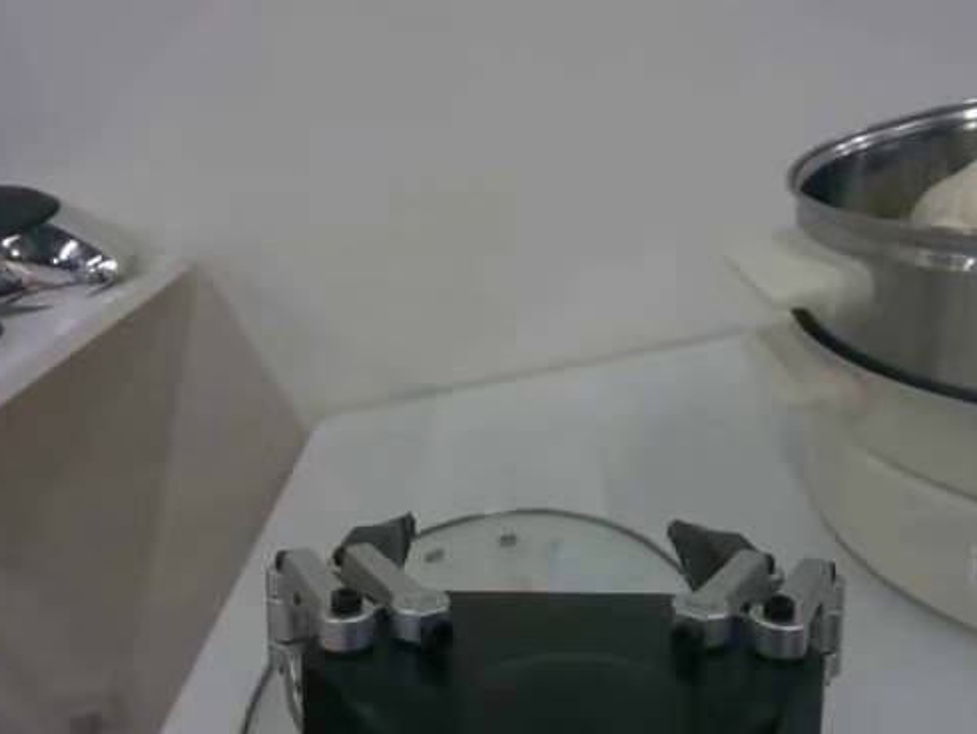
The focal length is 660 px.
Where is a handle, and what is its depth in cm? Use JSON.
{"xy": [806, 381], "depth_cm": 34.3}
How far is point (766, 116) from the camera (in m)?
0.581
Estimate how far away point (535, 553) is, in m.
0.450
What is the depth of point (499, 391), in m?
0.677
